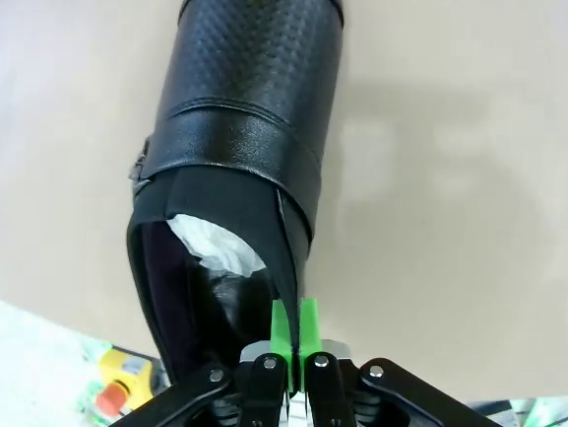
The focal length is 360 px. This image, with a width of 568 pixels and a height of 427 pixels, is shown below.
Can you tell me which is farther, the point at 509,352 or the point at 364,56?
the point at 509,352

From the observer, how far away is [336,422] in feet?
0.26

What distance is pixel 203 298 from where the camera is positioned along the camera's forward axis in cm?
15.5

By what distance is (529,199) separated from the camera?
6.95 inches

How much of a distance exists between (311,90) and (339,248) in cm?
10.2

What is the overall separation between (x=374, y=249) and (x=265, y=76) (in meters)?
0.12

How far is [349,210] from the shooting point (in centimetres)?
20.3

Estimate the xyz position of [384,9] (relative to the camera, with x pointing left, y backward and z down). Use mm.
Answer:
(-54, -168, -112)

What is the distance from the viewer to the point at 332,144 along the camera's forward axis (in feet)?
0.64

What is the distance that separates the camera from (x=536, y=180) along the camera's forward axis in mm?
173

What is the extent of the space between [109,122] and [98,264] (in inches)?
4.43

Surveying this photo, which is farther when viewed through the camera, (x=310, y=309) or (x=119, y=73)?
(x=119, y=73)

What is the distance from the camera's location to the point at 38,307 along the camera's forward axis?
297mm

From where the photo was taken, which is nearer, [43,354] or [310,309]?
[310,309]

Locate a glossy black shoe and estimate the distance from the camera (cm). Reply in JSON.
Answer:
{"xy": [253, 106], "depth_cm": 12.5}

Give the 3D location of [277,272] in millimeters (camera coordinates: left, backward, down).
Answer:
(2, -118, 20)

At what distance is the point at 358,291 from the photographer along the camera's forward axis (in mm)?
215

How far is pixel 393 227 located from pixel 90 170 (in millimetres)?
213
